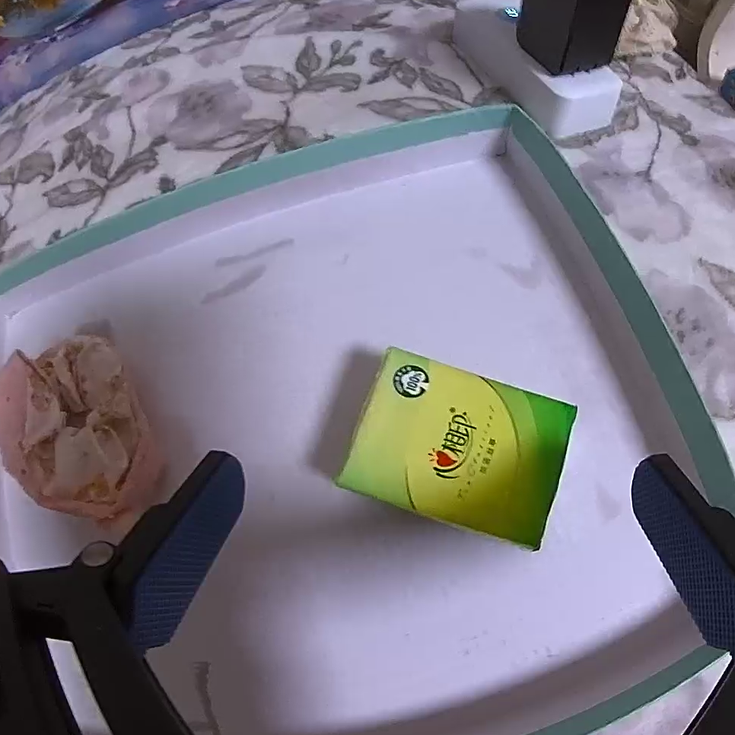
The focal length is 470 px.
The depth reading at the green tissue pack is 5 inches.
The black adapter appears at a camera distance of 7 inches.
